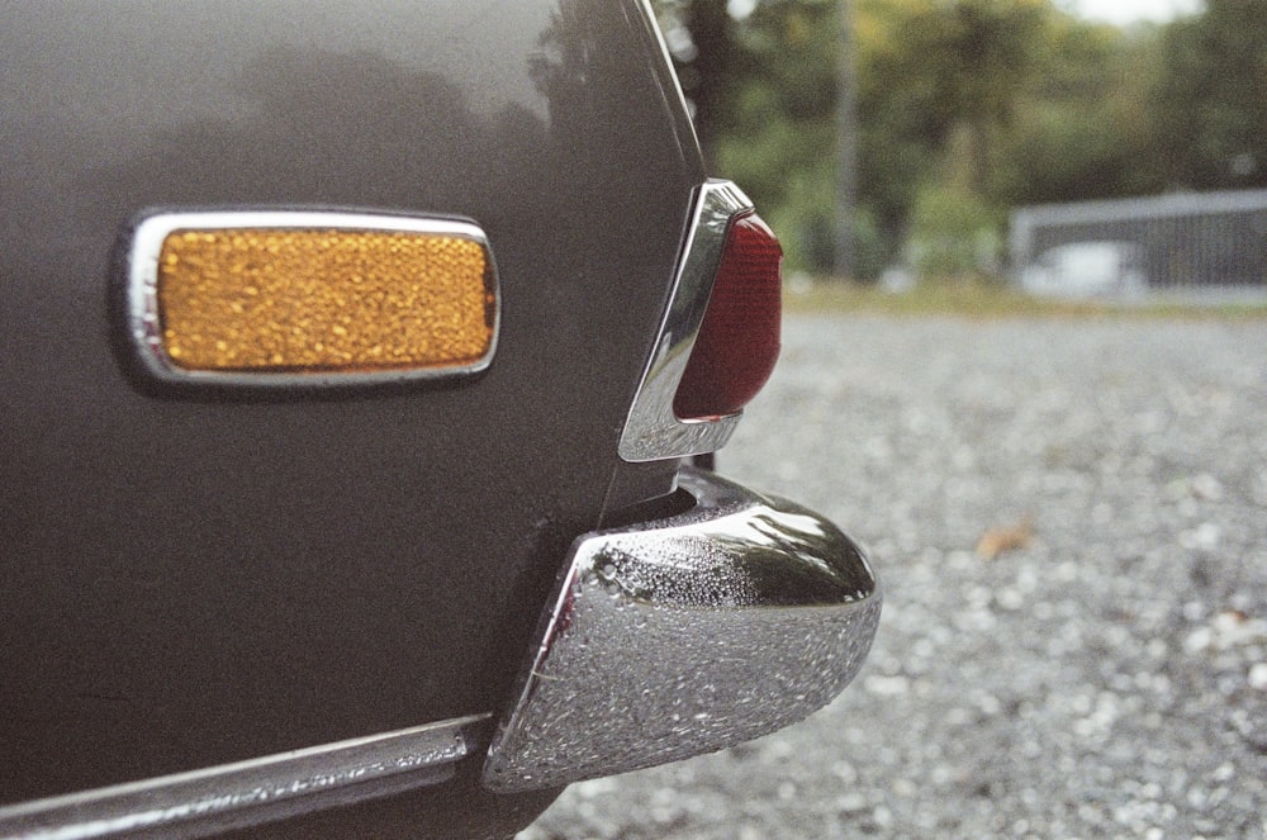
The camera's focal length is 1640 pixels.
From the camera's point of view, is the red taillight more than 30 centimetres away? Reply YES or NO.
YES
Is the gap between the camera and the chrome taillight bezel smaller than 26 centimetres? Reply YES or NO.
NO
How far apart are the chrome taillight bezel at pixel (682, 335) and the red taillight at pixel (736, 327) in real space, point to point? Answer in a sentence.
I get 2.7 centimetres.
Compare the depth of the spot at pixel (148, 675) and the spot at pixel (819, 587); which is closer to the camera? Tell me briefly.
The spot at pixel (148, 675).
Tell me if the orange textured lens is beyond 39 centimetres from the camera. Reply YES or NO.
YES
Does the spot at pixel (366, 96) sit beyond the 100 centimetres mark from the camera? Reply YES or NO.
NO
